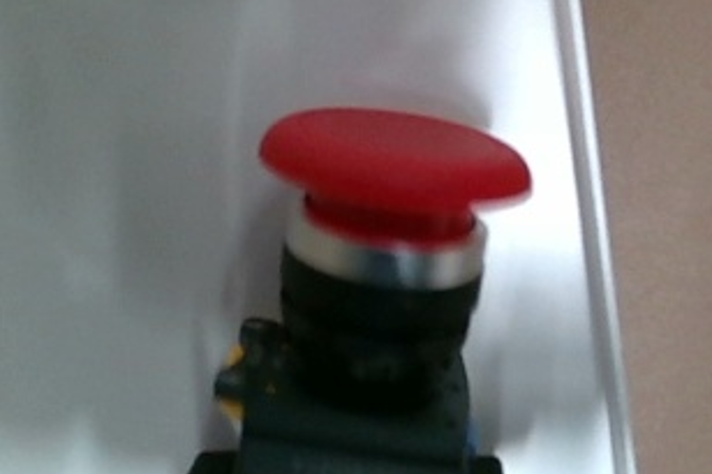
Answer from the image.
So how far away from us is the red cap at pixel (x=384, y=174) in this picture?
Maybe 0.127 metres.
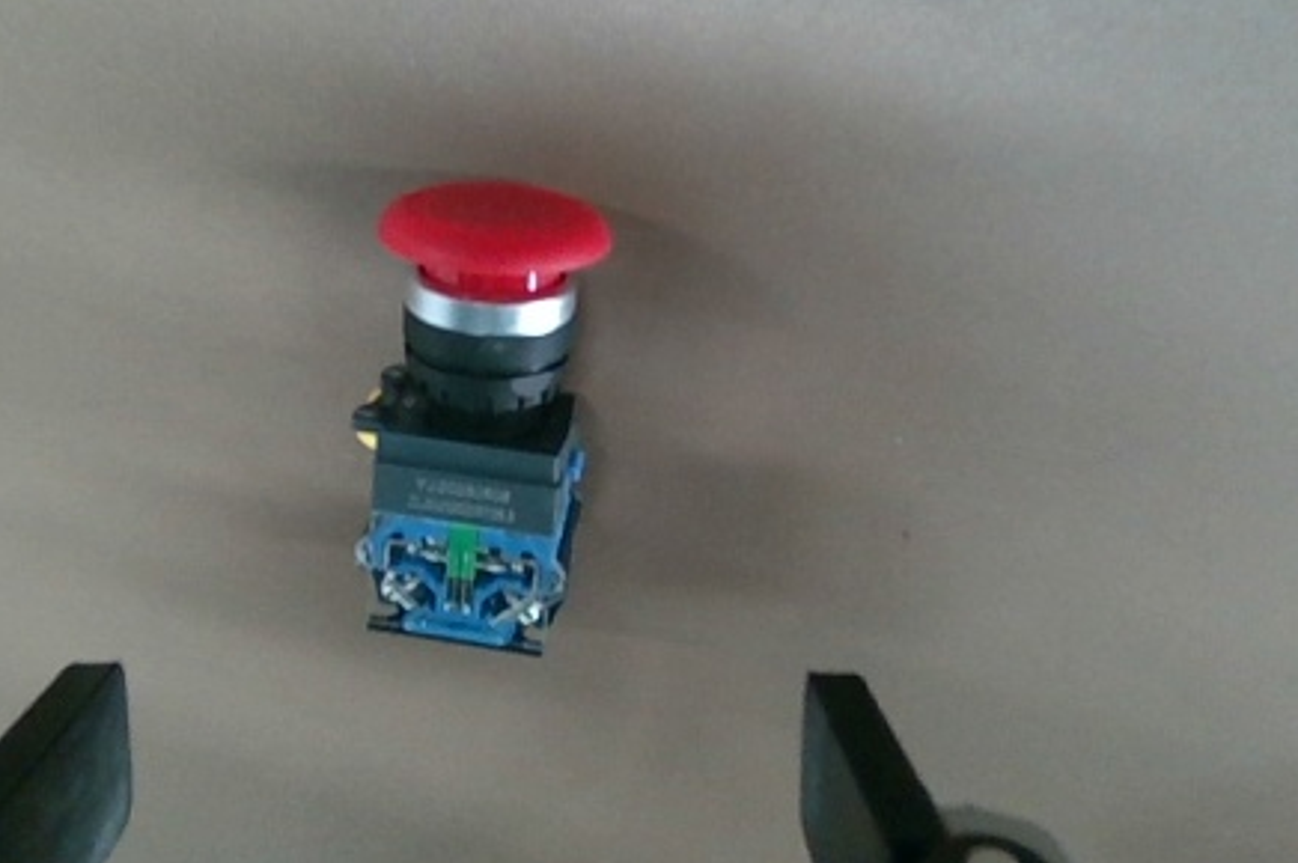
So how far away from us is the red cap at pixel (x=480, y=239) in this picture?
Maybe 0.184 metres.
